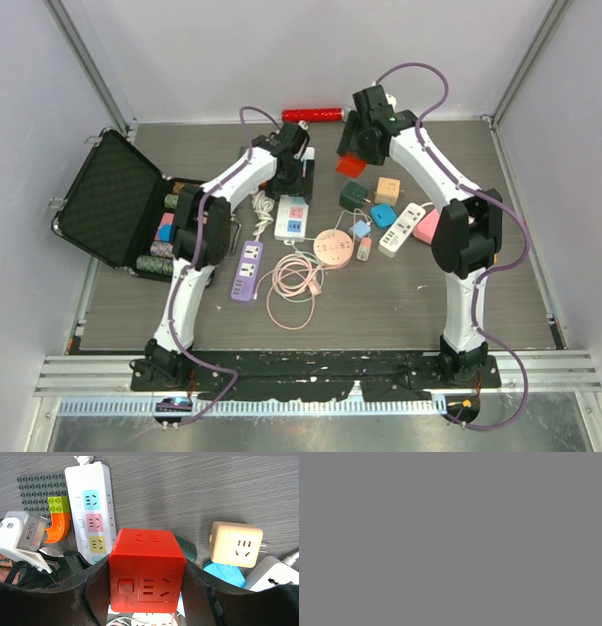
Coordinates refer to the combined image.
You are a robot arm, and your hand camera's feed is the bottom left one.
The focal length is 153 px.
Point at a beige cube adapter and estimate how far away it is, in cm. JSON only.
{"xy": [236, 544], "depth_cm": 21.0}
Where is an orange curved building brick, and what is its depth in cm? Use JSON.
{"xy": [58, 529], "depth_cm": 32.2}
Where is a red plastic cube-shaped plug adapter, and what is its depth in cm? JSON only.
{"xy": [148, 548], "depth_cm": 12.2}
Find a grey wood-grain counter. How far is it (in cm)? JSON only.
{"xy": [211, 484], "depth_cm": 25.1}
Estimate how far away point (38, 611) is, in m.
0.050
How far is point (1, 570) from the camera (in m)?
0.376
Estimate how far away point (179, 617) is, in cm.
32.0
